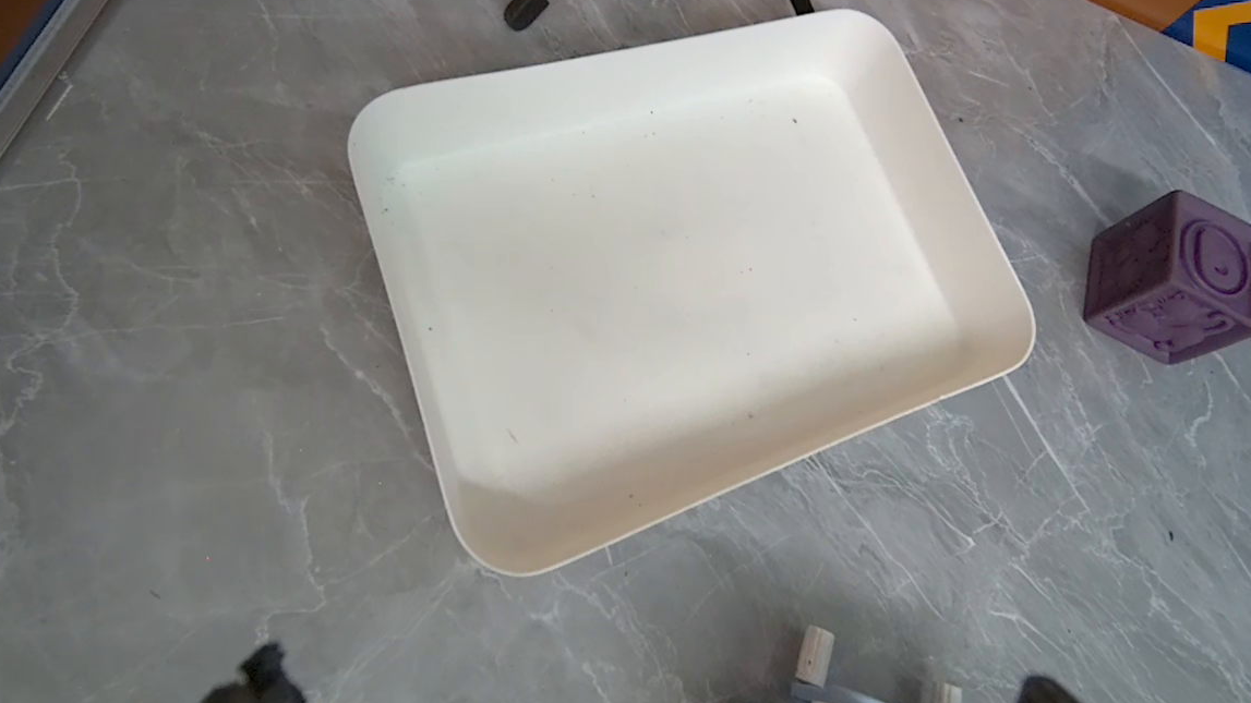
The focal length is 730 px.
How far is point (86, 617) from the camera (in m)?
0.250
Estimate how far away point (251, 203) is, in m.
0.311
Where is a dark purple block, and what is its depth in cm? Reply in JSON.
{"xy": [1175, 290], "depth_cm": 35.7}
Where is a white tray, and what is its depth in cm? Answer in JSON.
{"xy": [695, 263], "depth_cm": 35.1}
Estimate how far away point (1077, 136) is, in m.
0.445
